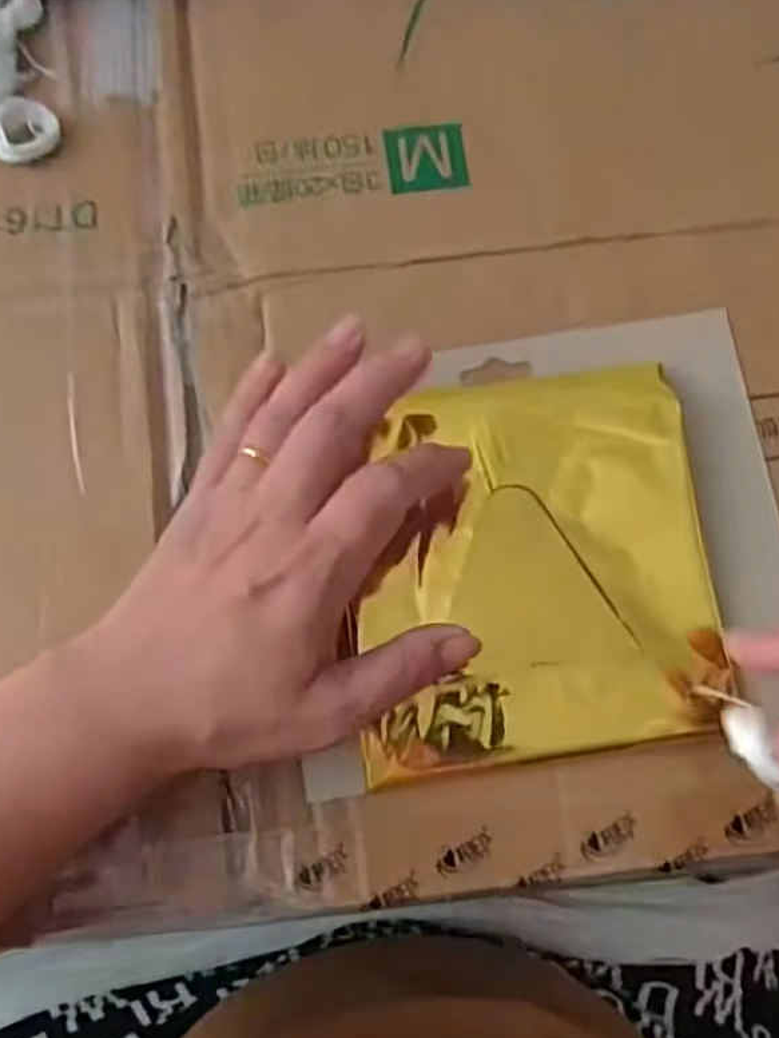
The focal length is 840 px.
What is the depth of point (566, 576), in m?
0.30
